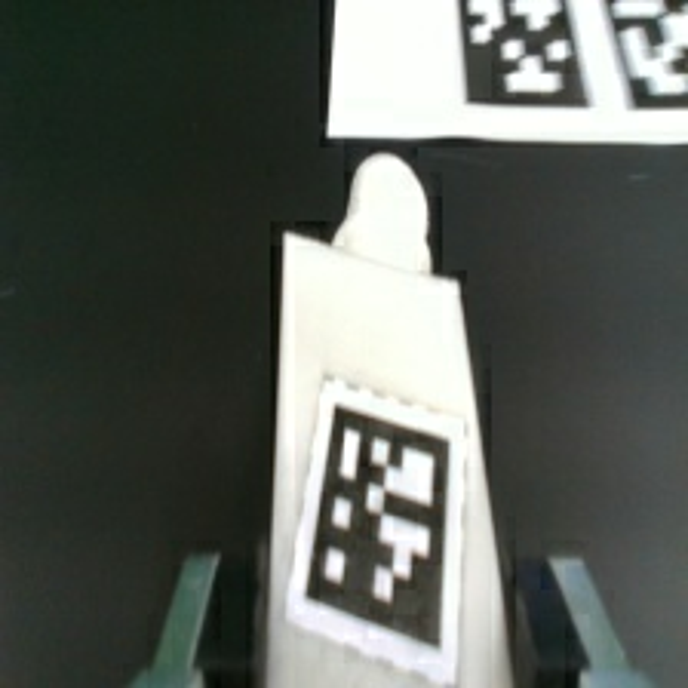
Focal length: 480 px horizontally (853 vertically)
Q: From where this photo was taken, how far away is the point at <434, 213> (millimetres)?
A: 163
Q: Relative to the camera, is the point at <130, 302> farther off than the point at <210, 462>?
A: yep
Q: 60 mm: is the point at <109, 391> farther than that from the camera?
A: yep
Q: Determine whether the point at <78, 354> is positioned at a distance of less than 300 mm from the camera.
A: yep
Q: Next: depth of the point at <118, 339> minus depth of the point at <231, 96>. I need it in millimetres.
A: -41
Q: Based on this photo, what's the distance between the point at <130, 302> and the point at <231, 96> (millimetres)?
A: 63
